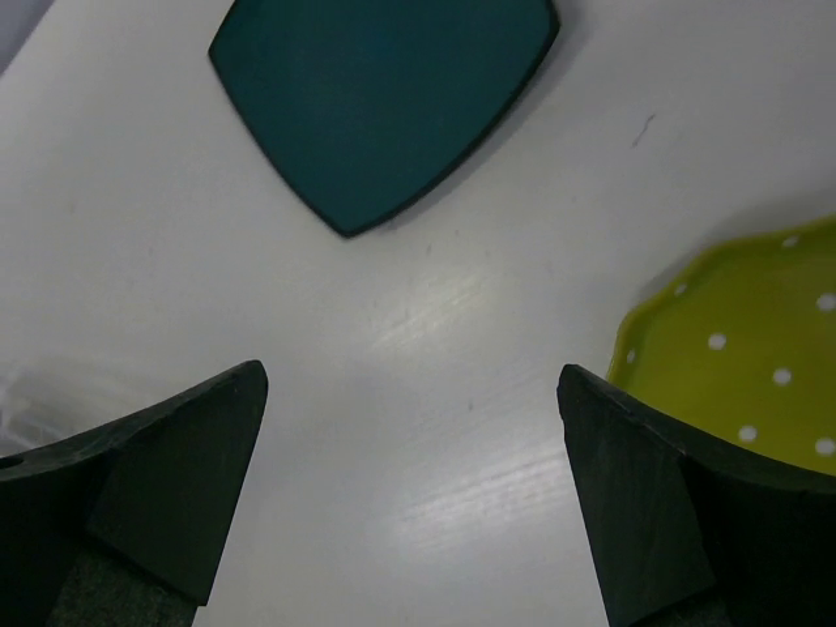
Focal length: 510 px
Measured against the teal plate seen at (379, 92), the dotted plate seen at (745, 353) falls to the right in the image.
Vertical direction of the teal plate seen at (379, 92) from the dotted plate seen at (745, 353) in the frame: up
